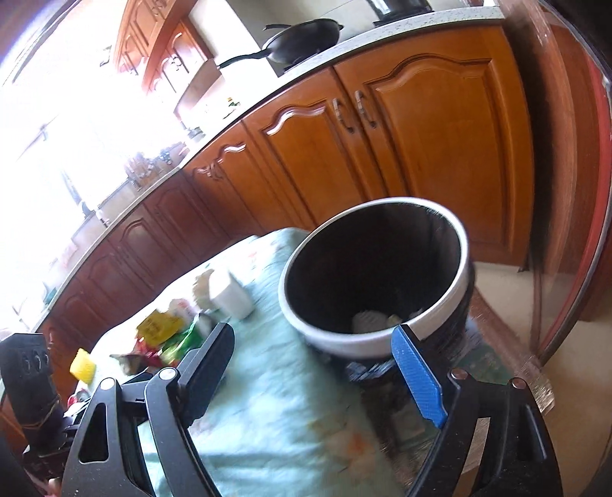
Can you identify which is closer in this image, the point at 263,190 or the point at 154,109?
the point at 263,190

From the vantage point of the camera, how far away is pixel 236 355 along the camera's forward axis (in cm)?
23.2

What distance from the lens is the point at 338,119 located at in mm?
549

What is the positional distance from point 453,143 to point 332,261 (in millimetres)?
425

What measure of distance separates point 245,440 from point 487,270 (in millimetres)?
780

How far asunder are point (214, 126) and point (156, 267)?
3.239ft

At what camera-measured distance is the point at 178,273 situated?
1438 mm

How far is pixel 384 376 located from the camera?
16.1 centimetres

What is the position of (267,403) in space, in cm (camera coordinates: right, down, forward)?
(-3.6, 12.1, 17.2)

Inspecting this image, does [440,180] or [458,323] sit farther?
[440,180]

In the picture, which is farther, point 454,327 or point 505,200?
point 505,200

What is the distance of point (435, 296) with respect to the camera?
0.277 metres

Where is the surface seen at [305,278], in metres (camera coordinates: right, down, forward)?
(-0.006, 0.020, 0.278)

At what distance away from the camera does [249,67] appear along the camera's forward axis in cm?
81.2

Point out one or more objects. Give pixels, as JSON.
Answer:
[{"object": "yellow sponge", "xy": [82, 364]}]

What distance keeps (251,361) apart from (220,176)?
1.125 meters

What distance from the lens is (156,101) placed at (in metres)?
1.308

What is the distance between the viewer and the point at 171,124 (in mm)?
1640
